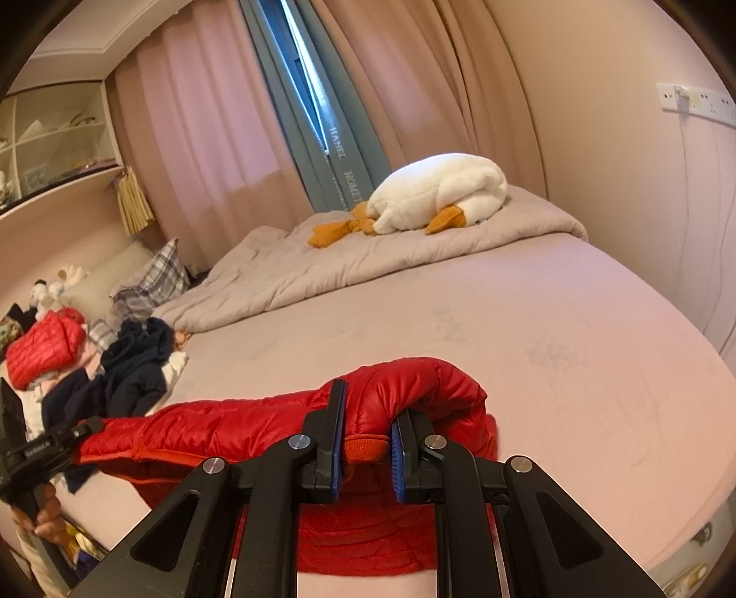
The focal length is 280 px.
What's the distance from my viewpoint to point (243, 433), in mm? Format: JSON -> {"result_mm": 110}
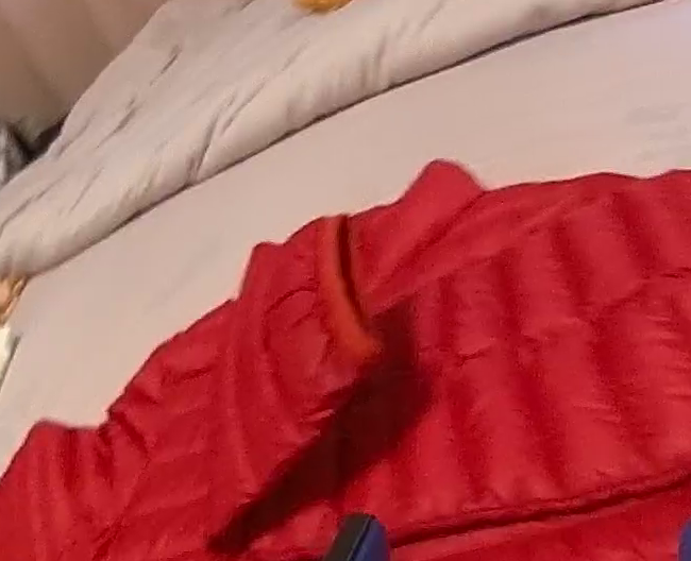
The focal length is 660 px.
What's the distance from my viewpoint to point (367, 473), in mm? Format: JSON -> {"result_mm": 281}
